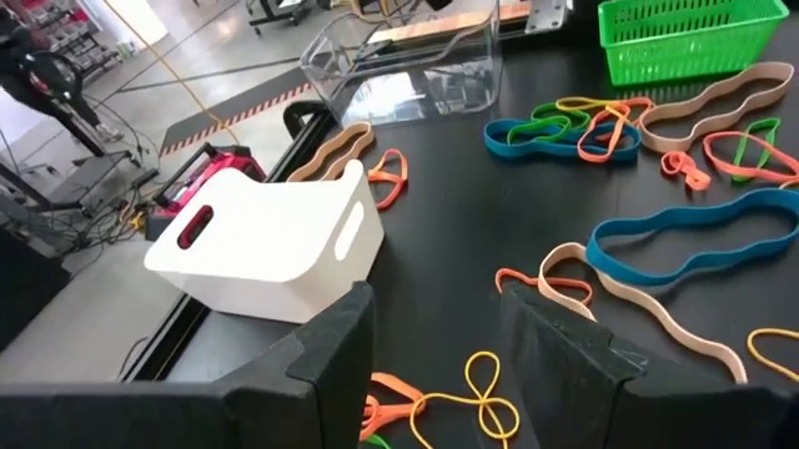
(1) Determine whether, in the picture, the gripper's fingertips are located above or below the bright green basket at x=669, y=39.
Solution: Below.
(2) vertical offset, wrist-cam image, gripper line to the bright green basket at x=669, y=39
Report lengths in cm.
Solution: Up by 9.6 cm.
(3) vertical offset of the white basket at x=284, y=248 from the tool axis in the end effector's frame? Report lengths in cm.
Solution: Down by 11.5 cm.
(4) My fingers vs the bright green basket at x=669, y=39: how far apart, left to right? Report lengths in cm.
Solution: Right by 25.1 cm.
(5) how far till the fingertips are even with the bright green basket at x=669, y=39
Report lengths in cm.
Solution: About 33.7 cm.
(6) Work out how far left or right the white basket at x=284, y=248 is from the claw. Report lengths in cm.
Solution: Left by 14.0 cm.
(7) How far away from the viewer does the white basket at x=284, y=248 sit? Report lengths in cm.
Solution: About 43.8 cm.
